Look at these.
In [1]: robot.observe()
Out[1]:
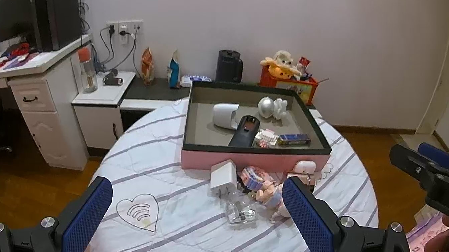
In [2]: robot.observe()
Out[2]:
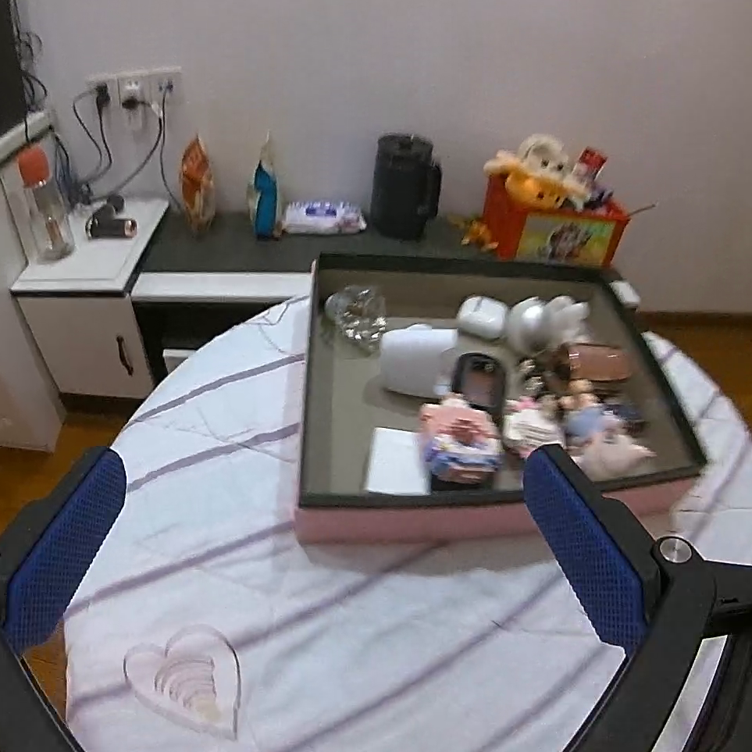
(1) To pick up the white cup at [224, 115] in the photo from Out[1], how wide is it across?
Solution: Around 46 mm
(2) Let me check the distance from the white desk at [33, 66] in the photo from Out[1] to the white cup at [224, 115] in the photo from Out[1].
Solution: Around 890 mm
